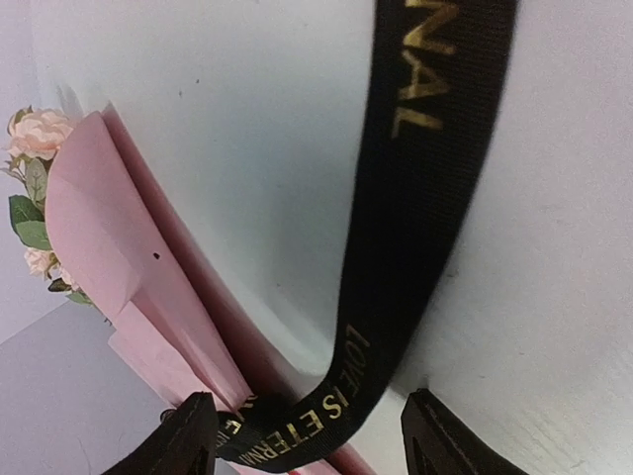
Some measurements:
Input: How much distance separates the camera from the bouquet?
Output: Approx. 17.4 centimetres
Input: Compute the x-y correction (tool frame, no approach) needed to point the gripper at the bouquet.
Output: Left: 18.7 centimetres / up: 7.4 centimetres
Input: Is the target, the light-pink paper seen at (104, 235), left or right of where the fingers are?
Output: Left
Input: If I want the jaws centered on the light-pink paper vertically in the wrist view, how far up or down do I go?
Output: Up: 3.0 centimetres
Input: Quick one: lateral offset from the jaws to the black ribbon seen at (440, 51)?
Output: Right: 2.0 centimetres
